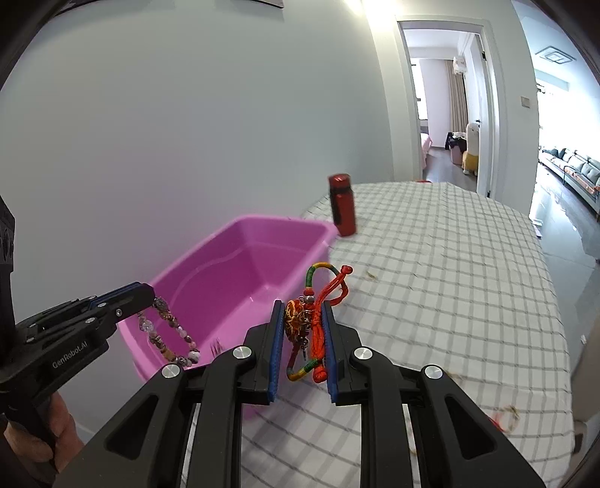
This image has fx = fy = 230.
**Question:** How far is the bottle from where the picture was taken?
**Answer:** roughly 64.4 cm

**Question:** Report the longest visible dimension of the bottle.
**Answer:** roughly 19.4 cm

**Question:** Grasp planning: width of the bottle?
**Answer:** roughly 6.9 cm

